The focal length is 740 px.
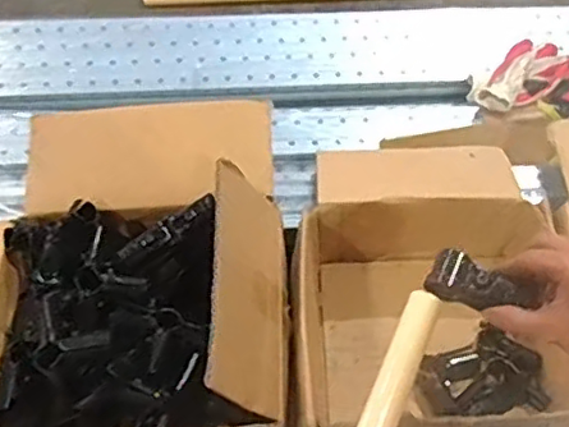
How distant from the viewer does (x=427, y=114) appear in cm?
115.7

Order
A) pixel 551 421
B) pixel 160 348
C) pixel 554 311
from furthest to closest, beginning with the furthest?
pixel 160 348 → pixel 551 421 → pixel 554 311

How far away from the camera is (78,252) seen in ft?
2.91

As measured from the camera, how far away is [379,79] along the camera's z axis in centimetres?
119.7

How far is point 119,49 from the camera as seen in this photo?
125.7cm

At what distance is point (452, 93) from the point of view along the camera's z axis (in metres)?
1.20

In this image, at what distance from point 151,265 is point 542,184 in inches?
21.17

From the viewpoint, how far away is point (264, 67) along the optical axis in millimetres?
1218

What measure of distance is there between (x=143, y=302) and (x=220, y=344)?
0.20 metres

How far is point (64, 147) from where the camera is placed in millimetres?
929

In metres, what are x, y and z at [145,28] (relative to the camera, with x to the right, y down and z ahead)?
(-0.231, -0.310, 1.276)

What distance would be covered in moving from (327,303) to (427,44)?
0.50 metres

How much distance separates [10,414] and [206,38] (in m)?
0.69

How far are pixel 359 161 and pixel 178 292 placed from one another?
310 millimetres

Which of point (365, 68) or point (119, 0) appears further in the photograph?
point (119, 0)

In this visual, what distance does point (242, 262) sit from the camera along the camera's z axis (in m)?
0.79

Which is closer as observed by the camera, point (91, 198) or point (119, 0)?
point (91, 198)

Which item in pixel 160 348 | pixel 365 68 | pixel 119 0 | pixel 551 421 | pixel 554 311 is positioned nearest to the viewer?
pixel 554 311

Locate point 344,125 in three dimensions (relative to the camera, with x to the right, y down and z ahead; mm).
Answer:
(96, -137, 1158)

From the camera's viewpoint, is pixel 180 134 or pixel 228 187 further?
pixel 180 134

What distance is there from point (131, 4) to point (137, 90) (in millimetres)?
325

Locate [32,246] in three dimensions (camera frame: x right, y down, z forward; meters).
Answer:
(-0.293, 0.039, 0.902)

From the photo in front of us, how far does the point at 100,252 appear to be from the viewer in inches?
35.11
